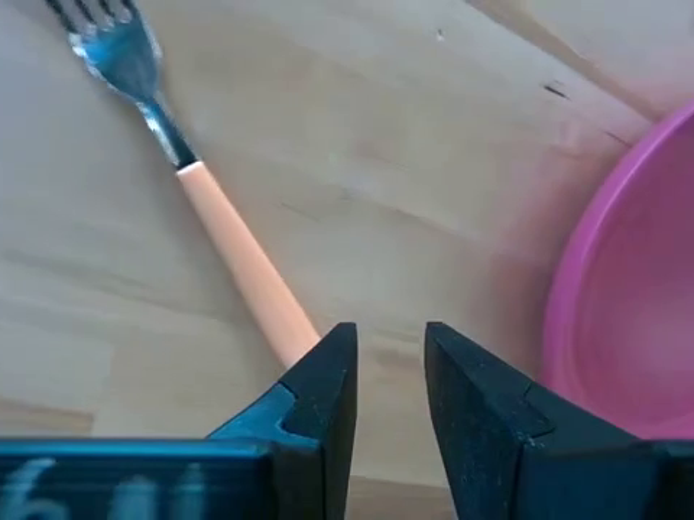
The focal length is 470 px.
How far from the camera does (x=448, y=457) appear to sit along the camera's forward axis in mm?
86

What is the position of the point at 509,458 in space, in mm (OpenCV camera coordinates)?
(22, 27, 62)

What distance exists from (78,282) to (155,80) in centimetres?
8.1

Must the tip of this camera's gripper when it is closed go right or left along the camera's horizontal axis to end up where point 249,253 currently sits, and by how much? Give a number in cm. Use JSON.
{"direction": "left", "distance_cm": 5.1}

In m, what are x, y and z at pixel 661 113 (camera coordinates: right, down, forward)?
(0.159, -0.074, 0.233)

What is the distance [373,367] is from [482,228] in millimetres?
85

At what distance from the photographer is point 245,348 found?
0.21 m

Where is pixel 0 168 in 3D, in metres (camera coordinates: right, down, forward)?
(-0.120, -0.032, 0.162)

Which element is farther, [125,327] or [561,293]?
[561,293]

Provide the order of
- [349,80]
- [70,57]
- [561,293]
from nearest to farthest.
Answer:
[70,57], [349,80], [561,293]

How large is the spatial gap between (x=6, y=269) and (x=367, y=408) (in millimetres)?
164

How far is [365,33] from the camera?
0.600 feet

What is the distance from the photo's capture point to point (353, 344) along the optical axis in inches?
3.72

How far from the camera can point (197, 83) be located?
17.1cm

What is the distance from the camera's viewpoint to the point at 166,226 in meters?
0.18

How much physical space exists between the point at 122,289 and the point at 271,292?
0.191ft

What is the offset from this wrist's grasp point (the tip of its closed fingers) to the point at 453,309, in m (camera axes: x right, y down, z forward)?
(0.041, 0.005, 0.122)

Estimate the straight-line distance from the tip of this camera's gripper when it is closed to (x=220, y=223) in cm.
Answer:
10.4

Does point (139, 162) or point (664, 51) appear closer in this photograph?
point (139, 162)

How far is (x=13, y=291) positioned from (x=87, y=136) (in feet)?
0.21

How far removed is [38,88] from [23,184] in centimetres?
3.3

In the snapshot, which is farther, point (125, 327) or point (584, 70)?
point (584, 70)

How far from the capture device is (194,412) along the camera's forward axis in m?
0.21

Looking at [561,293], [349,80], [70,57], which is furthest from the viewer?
[561,293]

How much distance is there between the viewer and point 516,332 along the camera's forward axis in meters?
0.25

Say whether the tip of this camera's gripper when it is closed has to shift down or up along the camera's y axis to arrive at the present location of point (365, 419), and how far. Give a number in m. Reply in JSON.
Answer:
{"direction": "down", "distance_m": 0.060}

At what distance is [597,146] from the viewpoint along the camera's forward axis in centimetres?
22.8
